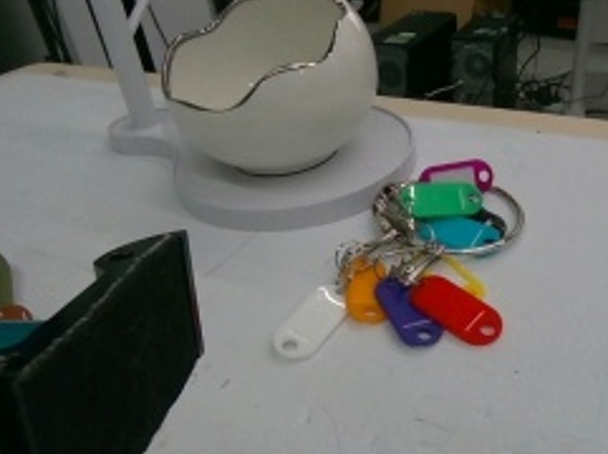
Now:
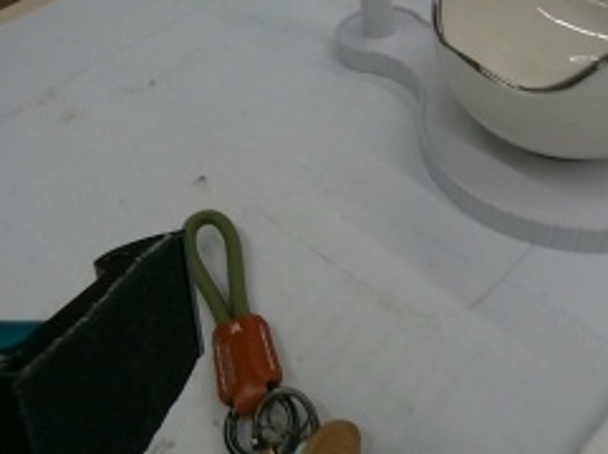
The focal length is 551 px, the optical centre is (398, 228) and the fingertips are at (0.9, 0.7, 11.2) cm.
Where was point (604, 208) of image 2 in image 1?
[304, 195]
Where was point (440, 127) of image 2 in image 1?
[189, 173]
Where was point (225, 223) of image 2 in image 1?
out of view
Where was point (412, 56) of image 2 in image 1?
[170, 135]
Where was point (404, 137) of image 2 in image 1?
[164, 188]
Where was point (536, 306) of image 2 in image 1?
[256, 264]
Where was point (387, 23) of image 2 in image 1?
[150, 118]
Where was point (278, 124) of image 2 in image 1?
[54, 196]
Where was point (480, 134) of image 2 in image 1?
[219, 170]
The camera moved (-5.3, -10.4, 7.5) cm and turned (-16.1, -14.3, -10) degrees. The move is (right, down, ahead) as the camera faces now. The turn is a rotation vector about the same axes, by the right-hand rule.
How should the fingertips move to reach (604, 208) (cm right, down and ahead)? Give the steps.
Match in image 1: (304, 195)
Lens distortion: small
Without the rotation = (304, 195) rotated by (16.1, 14.3, 10) degrees = (463, 29)
Disparity in y = 29 − 208 = -179 px
Pixels from centre = 29 − 228 = -199 px
Depth = (focal length × move down − pixels from centre × move ahead) ÷ disparity = (551 × (-10.4) − (-199) × 7.5) ÷ (-179) = (-5730.4 − (-1492.5)) ÷ (-179) = -4237.9 ÷ (-179) = 23.7 cm
Right of the camera = (x − centre x) × depth ÷ focal length = (604 − 398) × 23.7 ÷ 551 = 8.9 cm
Down from the camera = (y − centre y) × depth ÷ focal length = (208 − 228) × 23.7 ÷ 551 = -0.9 cm
Offset = (right, down, depth) − fingertips = (8.9, -0.9, 23.7) − (0.9, 0.7, 11.2) = (8.0, -1.6, 12.5) cm
Between the fingers? no
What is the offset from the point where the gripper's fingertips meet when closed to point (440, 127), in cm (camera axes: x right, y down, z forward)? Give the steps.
Match in image 1: (189, 173)
Lens distortion: small
Without the rotation = (189, 173) rotated by (16.1, 14.3, 10) degrees = (352, -9)
Disparity in y = -9 − 127 = -136 px
Pixels from centre = -9 − 228 = -237 px
Depth = (focal length × move down − pixels from centre × move ahead) ÷ disparity = (551 × (-10.4) − (-237) × 7.5) ÷ (-136) = (-5730.4 − (-1777.5)) ÷ (-136) = -3952.9 ÷ (-136) = 29.1 cm
Right of the camera = (x − centre x) × depth ÷ focal length = (440 − 398) × 29.1 ÷ 551 = 2.2 cm
Down from the camera = (y − centre y) × depth ÷ focal length = (127 − 228) × 29.1 ÷ 551 = -5.3 cm
Offset = (right, down, depth) − fingertips = (2.2, -5.3, 29.1) − (0.9, 0.7, 11.2) = (1.3, -6.0, 17.9) cm
Between the fingers? no
